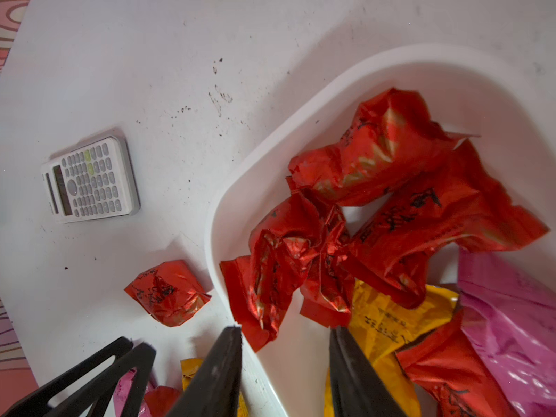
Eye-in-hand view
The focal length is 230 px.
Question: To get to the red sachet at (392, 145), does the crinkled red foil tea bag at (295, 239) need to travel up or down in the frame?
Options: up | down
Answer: up

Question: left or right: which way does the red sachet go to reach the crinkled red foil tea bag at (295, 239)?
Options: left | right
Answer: left

